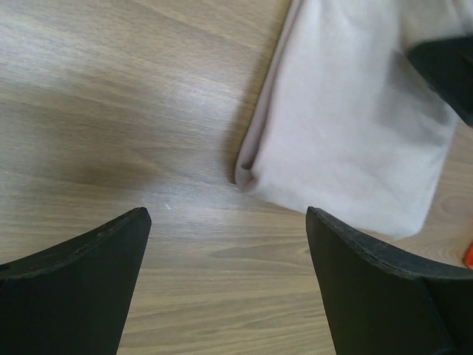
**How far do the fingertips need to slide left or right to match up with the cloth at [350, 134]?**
9.9 cm to the right

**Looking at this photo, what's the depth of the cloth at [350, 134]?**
23.8 cm

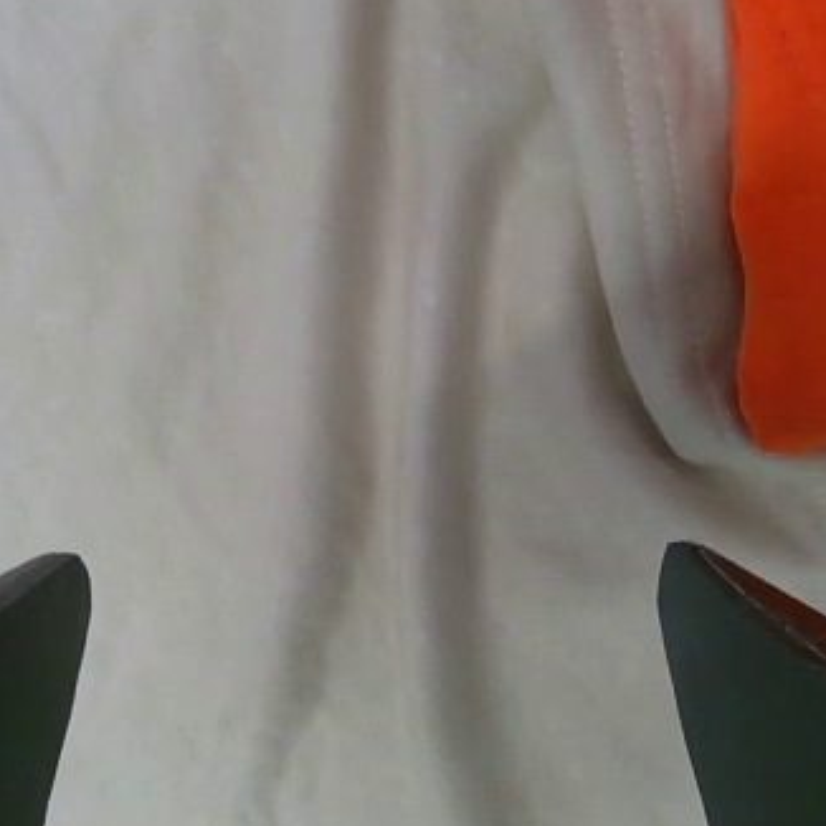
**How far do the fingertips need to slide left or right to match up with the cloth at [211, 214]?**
3.8 cm to the left

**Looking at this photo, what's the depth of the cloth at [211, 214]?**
22.6 cm

